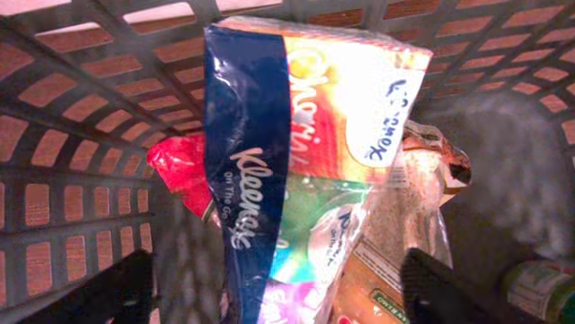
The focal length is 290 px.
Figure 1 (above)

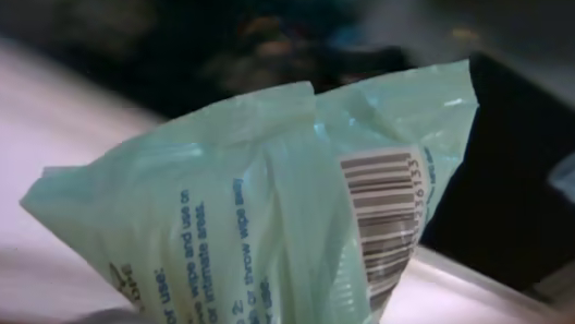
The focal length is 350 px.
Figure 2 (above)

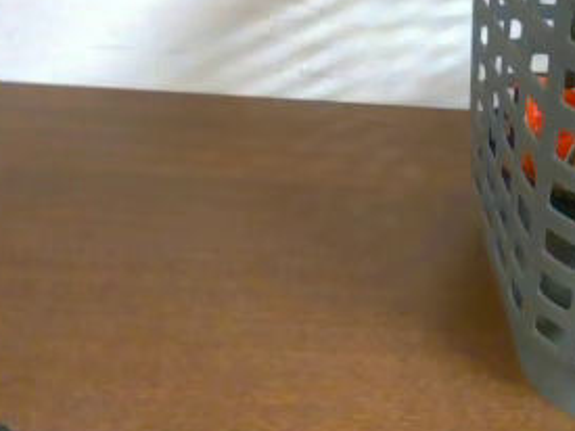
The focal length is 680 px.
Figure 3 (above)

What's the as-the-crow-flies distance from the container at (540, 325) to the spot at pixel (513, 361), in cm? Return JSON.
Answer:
{"answer_cm": 5.1}
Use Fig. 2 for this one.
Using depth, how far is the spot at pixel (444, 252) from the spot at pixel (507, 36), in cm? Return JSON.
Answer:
{"answer_cm": 40.1}
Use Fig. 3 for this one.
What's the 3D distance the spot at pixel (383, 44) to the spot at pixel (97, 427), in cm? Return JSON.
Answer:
{"answer_cm": 40.4}
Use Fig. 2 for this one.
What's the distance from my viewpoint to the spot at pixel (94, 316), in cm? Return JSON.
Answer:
{"answer_cm": 33.6}
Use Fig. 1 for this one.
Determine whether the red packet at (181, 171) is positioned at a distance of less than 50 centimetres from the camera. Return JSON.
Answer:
{"answer": true}
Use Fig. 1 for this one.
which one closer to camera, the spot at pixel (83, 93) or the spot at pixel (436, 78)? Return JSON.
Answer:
{"answer": "spot at pixel (83, 93)"}
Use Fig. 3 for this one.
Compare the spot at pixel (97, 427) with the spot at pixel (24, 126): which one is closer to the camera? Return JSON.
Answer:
{"answer": "spot at pixel (97, 427)"}
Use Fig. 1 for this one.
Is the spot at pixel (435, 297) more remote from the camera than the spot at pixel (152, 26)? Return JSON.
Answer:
{"answer": false}
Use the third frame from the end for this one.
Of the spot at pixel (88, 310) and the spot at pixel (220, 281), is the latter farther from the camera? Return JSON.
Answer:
{"answer": true}
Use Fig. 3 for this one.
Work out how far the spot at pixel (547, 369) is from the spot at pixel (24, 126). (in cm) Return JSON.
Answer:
{"answer_cm": 44.9}
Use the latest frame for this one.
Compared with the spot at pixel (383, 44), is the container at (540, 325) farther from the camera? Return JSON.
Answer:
{"answer": false}
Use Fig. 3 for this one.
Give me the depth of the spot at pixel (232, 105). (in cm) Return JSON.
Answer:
{"answer_cm": 61.4}
